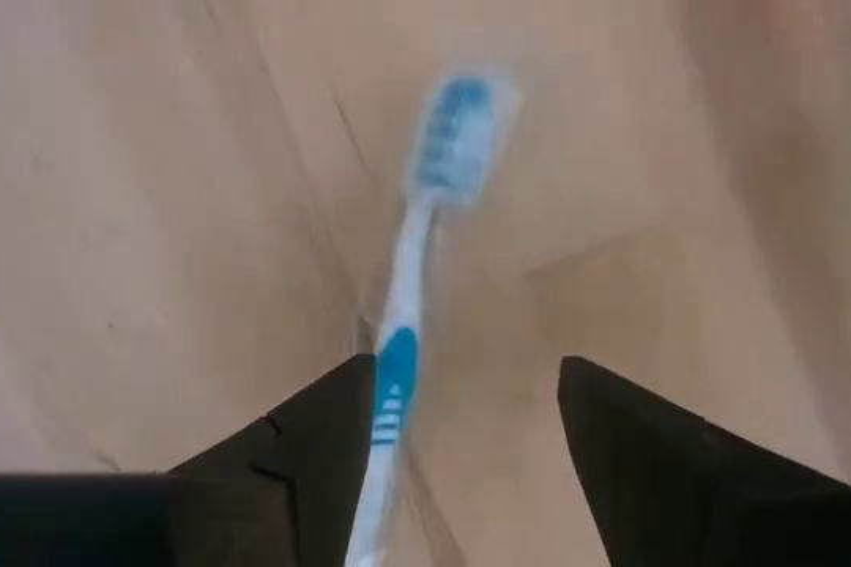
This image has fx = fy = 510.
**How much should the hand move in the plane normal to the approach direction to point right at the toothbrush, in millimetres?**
Left: 0 millimetres; up: 54 millimetres

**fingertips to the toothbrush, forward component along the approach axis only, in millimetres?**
31 millimetres

